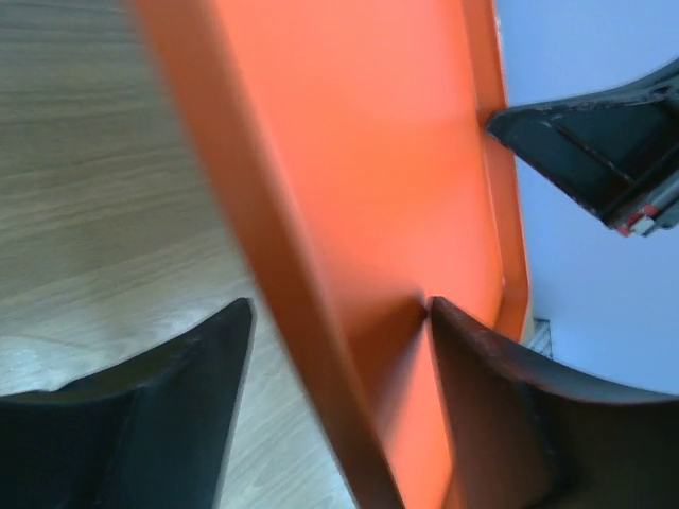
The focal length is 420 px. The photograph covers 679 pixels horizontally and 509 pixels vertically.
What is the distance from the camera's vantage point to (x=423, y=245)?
0.518 feet

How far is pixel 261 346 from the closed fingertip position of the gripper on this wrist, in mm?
230

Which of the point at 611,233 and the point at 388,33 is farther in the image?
the point at 611,233

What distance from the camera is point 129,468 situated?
6.6 cm

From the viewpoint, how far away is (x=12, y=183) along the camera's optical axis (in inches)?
9.42

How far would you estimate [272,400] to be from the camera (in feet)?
1.209

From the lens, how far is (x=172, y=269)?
1.003 feet

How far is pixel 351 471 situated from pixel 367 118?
0.335 feet

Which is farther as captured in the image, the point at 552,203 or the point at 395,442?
the point at 552,203

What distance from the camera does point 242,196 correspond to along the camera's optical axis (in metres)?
0.082

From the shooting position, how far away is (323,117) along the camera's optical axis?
0.105m

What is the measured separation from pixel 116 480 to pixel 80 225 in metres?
0.245

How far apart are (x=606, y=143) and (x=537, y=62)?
60.7 cm

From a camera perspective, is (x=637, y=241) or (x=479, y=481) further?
(x=637, y=241)

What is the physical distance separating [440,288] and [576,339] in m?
0.785

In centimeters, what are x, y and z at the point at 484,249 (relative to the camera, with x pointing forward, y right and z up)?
(23.3, 7.9, 0.5)

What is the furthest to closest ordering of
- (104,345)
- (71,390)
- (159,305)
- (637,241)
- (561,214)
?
(561,214) → (637,241) → (159,305) → (104,345) → (71,390)

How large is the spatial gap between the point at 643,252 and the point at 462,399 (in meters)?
0.751

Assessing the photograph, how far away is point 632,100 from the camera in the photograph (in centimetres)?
19.6

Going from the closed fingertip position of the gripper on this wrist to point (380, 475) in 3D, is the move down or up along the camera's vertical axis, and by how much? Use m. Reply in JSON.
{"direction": "down", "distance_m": 0.043}

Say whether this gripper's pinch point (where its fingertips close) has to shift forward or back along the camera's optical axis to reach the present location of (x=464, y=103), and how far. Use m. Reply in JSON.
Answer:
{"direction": "forward", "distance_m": 0.062}

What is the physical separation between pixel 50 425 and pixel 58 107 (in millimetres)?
276

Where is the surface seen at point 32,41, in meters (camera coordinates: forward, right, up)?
(0.246, -0.186, 0.129)

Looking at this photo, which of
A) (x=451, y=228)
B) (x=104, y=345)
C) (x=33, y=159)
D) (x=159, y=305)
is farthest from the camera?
(x=159, y=305)

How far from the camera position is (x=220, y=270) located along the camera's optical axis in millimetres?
333

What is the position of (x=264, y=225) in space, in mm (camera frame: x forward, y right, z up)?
(84, -16, 7)

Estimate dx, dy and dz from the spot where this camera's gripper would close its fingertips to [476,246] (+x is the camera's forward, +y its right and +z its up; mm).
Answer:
(71, 73, 24)
